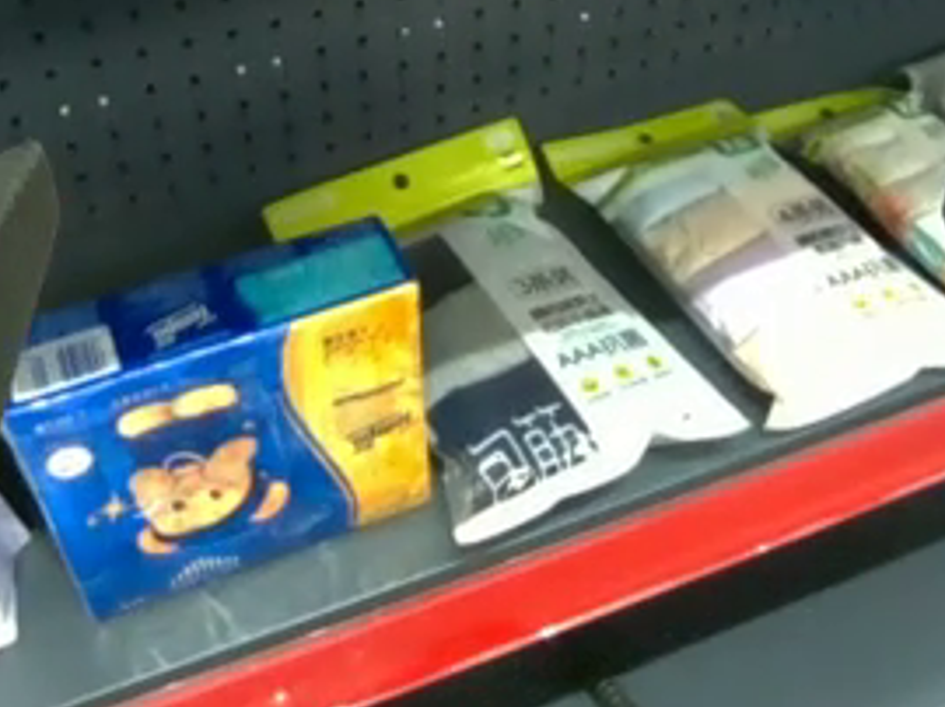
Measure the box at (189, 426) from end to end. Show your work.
Physical size: about 15.5 cm
Edge pixels: (31, 480), (419, 350)
Apparent size = sqrt((419 - 31)^2 + (480 - 350)^2) = 409 px
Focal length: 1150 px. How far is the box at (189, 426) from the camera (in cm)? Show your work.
Distance from the camera = focal length * physical size / apparent size = 1150 * 15.5 / 409 = 43.6 cm
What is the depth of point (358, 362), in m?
0.451
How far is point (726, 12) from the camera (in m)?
0.711
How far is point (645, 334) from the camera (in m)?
0.569
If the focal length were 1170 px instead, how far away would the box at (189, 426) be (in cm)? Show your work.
Distance from the camera = focal length * physical size / apparent size = 1170 * 15.5 / 409 = 44.3 cm
